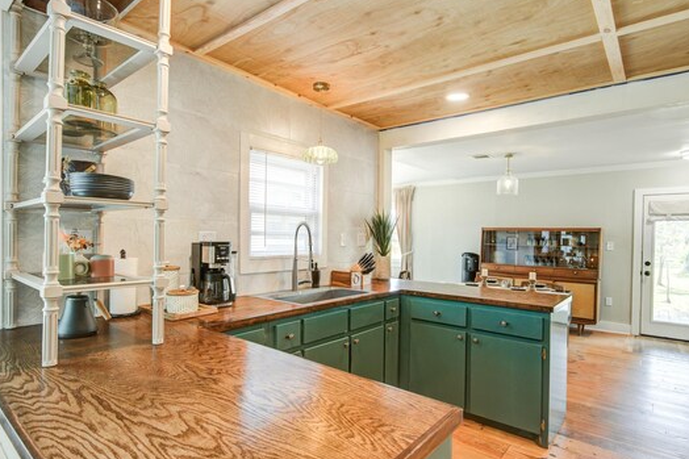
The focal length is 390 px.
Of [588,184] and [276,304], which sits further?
[588,184]

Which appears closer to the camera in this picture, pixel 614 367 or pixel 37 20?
pixel 37 20

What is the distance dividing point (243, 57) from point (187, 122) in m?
0.52

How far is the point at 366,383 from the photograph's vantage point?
1.06 meters

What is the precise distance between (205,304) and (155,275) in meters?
0.78

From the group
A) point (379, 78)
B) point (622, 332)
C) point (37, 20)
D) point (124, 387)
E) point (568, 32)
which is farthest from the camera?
point (622, 332)

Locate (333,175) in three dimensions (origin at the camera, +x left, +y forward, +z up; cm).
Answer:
(10, 335, 46)

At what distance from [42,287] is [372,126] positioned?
3145 millimetres

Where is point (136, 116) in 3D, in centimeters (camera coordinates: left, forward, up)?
(110, 206, 59)

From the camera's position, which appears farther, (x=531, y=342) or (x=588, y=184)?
(x=588, y=184)

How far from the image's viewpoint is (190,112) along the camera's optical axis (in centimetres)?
229

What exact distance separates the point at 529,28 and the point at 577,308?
15.3ft

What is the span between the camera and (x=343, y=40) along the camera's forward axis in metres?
2.16

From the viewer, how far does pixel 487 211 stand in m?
6.89

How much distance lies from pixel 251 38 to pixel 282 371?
1798 mm

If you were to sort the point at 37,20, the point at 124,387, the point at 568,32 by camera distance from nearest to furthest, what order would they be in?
the point at 124,387, the point at 37,20, the point at 568,32

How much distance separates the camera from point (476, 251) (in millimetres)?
7022

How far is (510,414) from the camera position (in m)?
2.48

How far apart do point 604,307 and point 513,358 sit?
432 centimetres

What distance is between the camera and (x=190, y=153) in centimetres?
228

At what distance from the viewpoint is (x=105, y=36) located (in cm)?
126

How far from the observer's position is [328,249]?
10.8ft

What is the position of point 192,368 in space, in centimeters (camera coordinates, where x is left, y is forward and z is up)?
(45, 113, -41)
